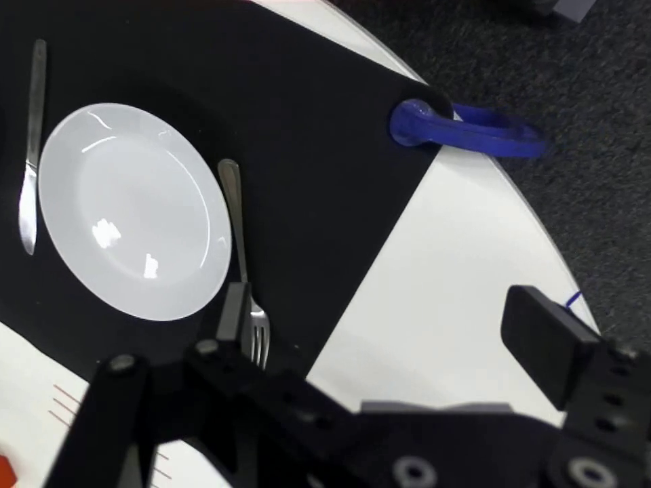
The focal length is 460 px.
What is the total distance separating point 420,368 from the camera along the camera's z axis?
37.7 cm

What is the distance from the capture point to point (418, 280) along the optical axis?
34.8 cm

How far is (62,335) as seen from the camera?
48.9 centimetres

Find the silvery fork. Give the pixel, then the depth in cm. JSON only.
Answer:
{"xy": [237, 227], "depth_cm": 37.0}

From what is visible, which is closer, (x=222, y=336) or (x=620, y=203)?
(x=222, y=336)

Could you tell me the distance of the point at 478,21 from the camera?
948 mm

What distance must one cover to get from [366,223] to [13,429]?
0.594 meters

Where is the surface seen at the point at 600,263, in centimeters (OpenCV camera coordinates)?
(59.7, 4.2, 107.2)

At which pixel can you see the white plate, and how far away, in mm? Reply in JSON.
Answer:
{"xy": [135, 211], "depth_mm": 393}

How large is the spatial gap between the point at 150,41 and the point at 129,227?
158mm

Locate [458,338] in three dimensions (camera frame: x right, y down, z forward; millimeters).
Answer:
(98, 71, 358)

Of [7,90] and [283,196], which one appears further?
[7,90]

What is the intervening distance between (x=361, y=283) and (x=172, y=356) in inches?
8.50

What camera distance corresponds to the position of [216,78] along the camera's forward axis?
12.96 inches

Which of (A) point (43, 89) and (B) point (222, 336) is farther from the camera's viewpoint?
(A) point (43, 89)

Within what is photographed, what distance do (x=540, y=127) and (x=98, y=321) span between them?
3.005 feet

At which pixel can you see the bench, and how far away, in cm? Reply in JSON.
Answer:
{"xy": [447, 237], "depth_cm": 32.9}

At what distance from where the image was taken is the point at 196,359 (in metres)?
0.108

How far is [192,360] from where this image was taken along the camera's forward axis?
109 mm

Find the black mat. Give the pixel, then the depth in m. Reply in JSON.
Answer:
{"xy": [298, 155], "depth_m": 0.335}

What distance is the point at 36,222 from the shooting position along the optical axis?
437mm
